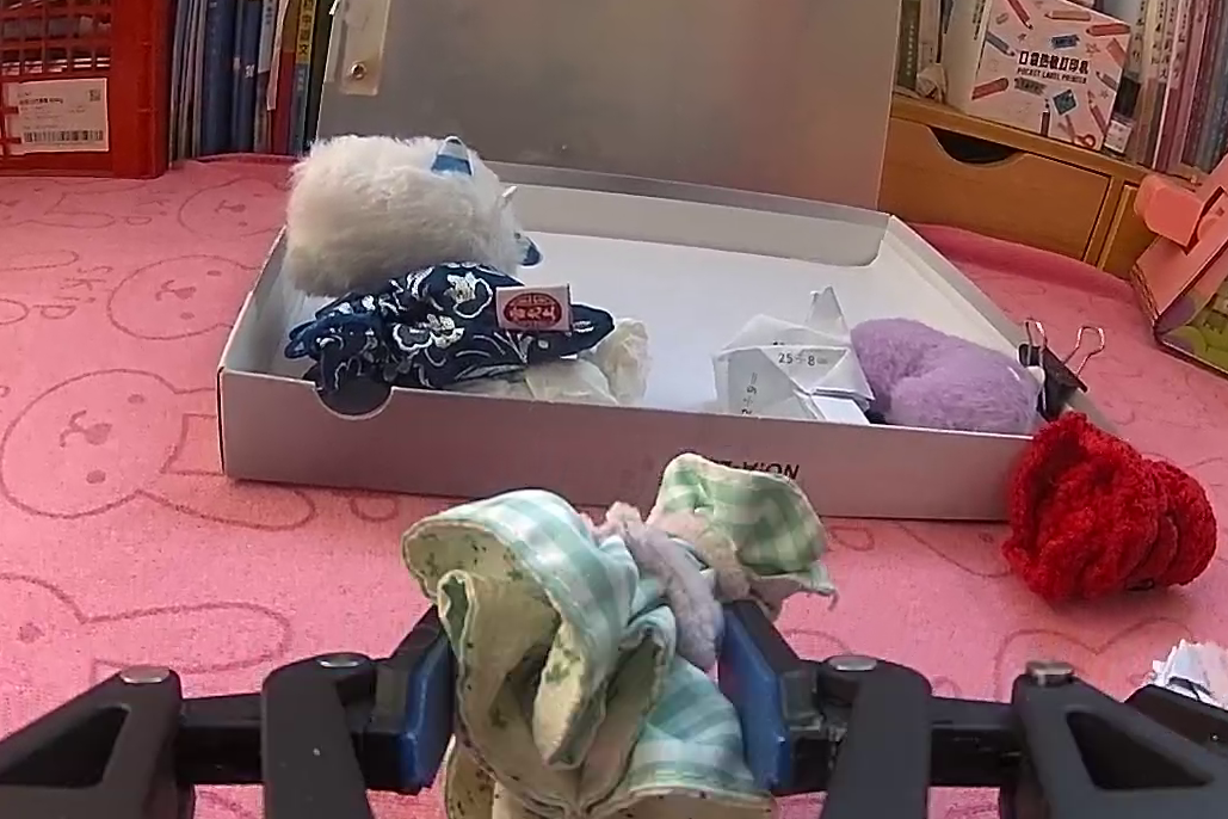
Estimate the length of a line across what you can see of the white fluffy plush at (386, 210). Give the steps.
True size ~ 7.5 cm
Edge pixels: (286, 224), (511, 193)
Apparent size = sqrt((511 - 286)**2 + (224 - 193)**2) = 227 px
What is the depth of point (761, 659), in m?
0.12
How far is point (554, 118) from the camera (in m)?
0.46
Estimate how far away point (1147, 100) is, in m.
0.53
